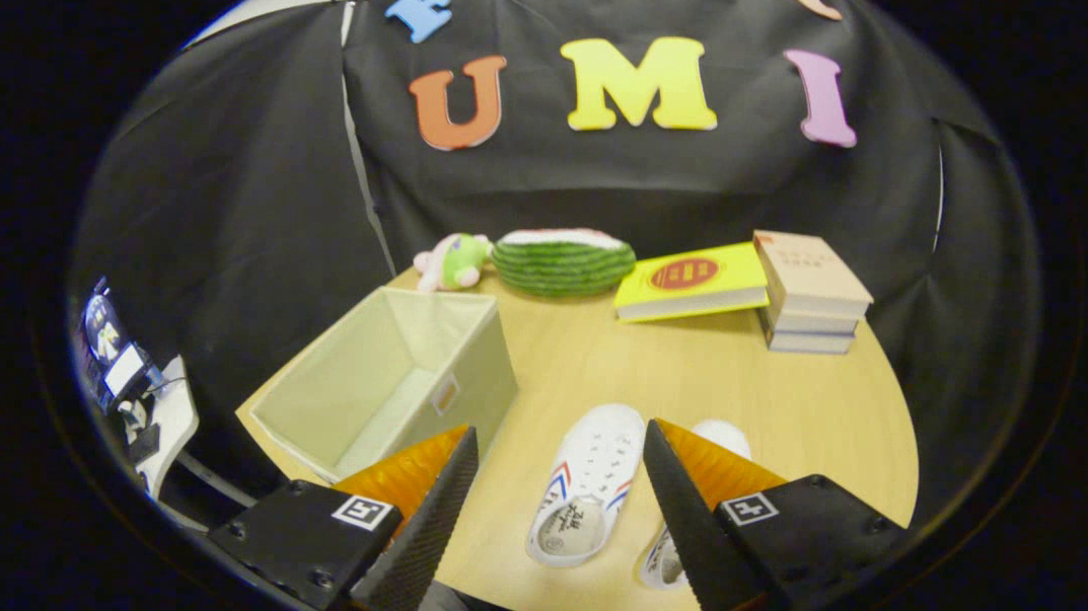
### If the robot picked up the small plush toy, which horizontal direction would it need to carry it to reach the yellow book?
right

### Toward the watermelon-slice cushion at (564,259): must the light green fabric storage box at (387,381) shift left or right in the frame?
right

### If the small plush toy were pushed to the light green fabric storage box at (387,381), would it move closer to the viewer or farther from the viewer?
closer

